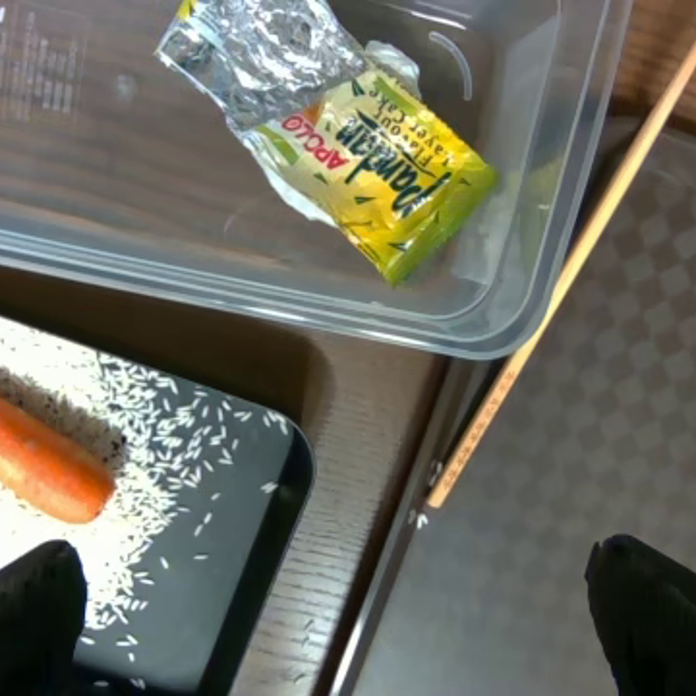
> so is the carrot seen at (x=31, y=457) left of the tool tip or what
yes
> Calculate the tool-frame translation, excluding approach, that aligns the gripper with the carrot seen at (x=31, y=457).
left 12.6 centimeters, down 8.1 centimeters
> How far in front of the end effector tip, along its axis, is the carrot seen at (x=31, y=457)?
14.0 centimeters
